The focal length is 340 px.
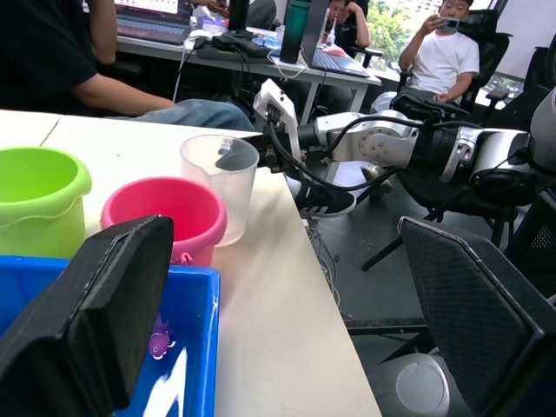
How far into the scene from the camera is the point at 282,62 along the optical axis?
3.400ft

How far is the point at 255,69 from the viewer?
3.331 ft

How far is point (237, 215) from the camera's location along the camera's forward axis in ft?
1.32

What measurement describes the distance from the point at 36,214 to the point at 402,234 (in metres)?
0.29

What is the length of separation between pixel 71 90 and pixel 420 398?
37.95 inches

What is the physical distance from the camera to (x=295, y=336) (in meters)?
0.34

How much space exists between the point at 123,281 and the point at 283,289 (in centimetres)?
33.0

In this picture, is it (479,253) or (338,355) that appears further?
(338,355)

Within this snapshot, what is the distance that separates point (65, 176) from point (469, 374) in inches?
14.73

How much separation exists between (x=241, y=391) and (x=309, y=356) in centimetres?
7.3

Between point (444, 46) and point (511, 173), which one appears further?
point (444, 46)

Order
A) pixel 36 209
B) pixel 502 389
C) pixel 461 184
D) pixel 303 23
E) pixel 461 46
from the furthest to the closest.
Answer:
pixel 461 46 > pixel 303 23 > pixel 461 184 > pixel 36 209 > pixel 502 389

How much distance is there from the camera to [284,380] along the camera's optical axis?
29.6 cm

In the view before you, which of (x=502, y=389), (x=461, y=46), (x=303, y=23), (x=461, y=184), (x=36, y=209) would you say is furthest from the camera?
(x=461, y=46)

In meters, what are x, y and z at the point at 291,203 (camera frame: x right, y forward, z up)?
(0.018, 0.520, 0.009)

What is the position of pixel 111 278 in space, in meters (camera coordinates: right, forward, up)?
(-0.030, 0.061, -0.012)

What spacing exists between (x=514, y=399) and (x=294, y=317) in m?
0.30

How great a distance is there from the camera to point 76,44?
0.81 meters

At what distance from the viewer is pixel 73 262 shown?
0.06m

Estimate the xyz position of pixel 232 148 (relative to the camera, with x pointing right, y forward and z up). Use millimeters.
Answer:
(-54, 396, 71)

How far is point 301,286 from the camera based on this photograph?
0.39 m

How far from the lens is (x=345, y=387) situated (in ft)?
0.99

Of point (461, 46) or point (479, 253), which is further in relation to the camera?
point (461, 46)
